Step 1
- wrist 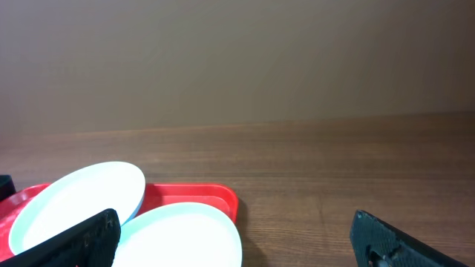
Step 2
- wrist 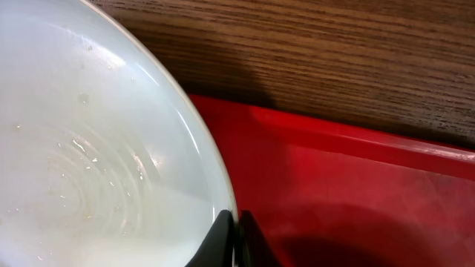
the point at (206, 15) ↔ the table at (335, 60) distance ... 58 mm.
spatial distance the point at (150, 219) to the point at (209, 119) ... 57 mm.
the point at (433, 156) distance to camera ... 94 mm.
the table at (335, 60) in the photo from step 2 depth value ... 101 mm.
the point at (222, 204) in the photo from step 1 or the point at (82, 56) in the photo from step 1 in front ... The point at (222, 204) in the photo from step 1.
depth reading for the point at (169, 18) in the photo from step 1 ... 545 mm.
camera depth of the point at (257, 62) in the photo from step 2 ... 105 mm.
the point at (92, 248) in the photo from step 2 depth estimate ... 124 mm.
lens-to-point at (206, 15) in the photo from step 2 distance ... 102 mm.
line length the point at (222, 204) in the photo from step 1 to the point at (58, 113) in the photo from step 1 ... 623 mm.
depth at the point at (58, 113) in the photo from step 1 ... 699 mm.
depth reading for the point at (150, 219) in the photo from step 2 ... 117 mm.
